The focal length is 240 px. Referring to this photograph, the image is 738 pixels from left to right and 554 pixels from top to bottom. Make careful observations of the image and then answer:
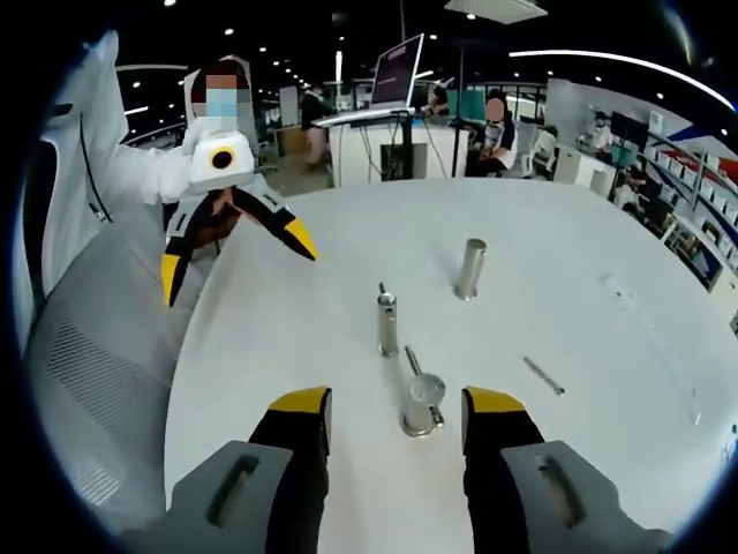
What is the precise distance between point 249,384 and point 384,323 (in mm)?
133

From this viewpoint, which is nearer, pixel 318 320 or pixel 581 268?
pixel 318 320

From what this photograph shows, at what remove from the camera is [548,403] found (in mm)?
153

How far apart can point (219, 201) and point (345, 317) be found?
21.0cm

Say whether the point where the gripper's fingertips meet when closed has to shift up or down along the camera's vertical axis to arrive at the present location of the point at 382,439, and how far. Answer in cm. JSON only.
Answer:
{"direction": "down", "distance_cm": 4.9}

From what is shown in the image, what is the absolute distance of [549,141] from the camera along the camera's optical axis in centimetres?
215.3

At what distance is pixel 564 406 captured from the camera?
5.76 inches

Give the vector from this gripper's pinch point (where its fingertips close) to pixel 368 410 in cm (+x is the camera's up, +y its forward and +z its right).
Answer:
(-3.4, 4.1, -1.5)

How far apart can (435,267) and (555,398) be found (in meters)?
0.203

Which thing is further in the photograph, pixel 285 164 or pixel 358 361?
pixel 285 164

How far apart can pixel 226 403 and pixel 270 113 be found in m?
5.008

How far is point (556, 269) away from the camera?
28.6 cm

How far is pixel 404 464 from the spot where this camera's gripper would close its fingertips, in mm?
64

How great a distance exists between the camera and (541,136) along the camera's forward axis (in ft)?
7.015

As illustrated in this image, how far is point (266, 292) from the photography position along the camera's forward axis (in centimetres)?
27.1

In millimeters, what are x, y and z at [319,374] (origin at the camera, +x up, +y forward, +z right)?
(-77, 191, -53)

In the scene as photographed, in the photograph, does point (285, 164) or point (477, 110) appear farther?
point (285, 164)

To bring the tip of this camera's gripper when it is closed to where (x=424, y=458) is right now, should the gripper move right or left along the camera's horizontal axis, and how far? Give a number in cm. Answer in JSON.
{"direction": "right", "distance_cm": 2.4}

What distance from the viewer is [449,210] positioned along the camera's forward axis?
421 mm

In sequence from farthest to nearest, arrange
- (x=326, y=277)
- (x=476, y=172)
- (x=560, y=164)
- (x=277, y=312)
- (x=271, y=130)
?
(x=271, y=130), (x=560, y=164), (x=476, y=172), (x=326, y=277), (x=277, y=312)

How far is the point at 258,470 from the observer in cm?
4.8

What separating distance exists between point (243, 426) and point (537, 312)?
306mm

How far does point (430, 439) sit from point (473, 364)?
0.076 metres

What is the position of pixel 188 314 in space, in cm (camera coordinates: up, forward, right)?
(-4.4, 25.5, -26.7)

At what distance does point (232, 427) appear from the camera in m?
0.146

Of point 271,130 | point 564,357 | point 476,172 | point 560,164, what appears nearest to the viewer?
point 564,357

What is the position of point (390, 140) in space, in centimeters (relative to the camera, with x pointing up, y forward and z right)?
(115.8, 175.5, 5.5)
